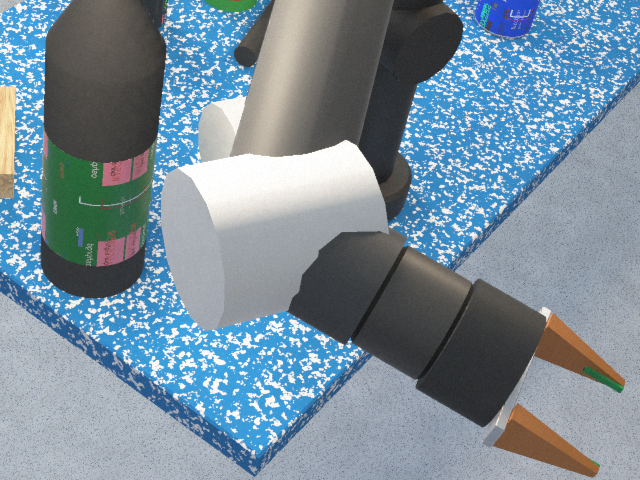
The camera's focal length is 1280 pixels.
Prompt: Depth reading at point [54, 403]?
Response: 1931 millimetres

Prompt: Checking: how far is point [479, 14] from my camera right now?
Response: 1443 millimetres

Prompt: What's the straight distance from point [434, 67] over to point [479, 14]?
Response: 382 millimetres

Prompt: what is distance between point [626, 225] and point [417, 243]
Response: 1342 millimetres

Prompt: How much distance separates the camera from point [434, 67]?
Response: 1086 millimetres

